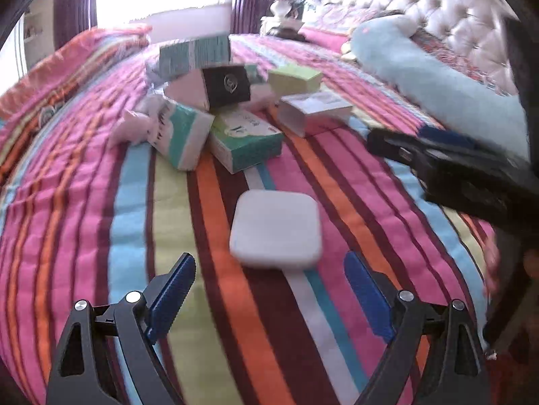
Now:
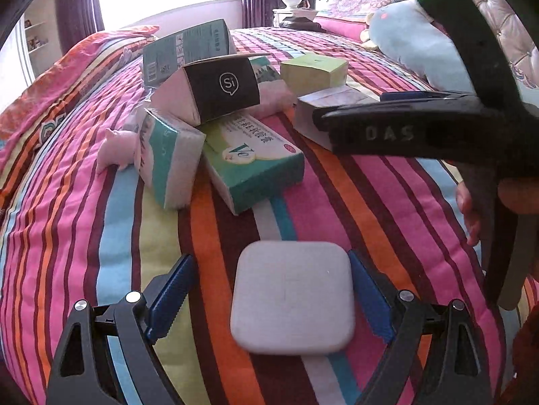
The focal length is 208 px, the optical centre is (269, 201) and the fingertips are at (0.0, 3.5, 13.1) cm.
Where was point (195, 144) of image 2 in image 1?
[207, 122]
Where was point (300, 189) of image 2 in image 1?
[279, 160]
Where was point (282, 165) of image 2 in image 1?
[267, 139]
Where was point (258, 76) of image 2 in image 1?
[250, 79]
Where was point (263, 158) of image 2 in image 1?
[254, 135]
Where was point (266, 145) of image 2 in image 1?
[256, 127]
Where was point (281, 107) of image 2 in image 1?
[266, 105]
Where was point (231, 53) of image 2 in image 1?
[231, 60]
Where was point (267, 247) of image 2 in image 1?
[258, 194]
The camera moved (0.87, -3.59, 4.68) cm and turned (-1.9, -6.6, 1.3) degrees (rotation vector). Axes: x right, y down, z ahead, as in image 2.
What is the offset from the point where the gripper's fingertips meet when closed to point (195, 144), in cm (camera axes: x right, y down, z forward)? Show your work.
Same point in image 1: (207, 122)
Lens distortion: small
Without the rotation = (207, 122) rotated by (1.9, 6.6, -1.3) degrees = (230, 117)
Parallax in x = 230 − 195 = 35 px
Pixels from centre = 230 − 269 = -39 px
Depth = (focal length × move right − pixels from centre × move ahead) / parallax = (208 × 0.87 − (-39) × 4.68) / 35 = (180.96 − (-182.52)) / 35 = 363.48 / 35 = 10.4 cm
Right of the camera ≈ -4.0 cm
Down from the camera ≈ -3.1 cm
From the fingertips = (right, down, depth) − fingertips = (-4.0, -3.1, 10.4) − (0.0, 3.5, 13.1) = (-4.0, -6.6, -2.7) cm
Is that point where the fingertips would close? no
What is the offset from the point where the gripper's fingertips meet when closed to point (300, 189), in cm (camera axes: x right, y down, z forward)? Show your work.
Same point in image 1: (279, 160)
Lens distortion: small
Without the rotation = (279, 160) rotated by (1.9, 6.6, -1.3) degrees = (302, 152)
Parallax in y = 152 − 189 = -37 px
Pixels from centre = 152 − 201 = -49 px
Depth = (focal length × move down − pixels from centre × move ahead) / parallax = (208 × (-3.59) − (-49) × 4.68) / (-37) = (-746.72 − (-229.32)) / (-37) = -517.4 / (-37) = 14.0 cm
Right of the camera = (x − centre x) × depth / focal length = (300 − 269) × 14.0 / 208 = 2.1 cm
Down from the camera = (y − centre y) × depth / focal length = (189 − 201) × 14.0 / 208 = -0.8 cm
From the fingertips = (right, down, depth) − fingertips = (2.1, -0.8, 14.0) − (0.0, 3.5, 13.1) = (2.1, -4.3, 0.9) cm
Is that point where the fingertips would close? no
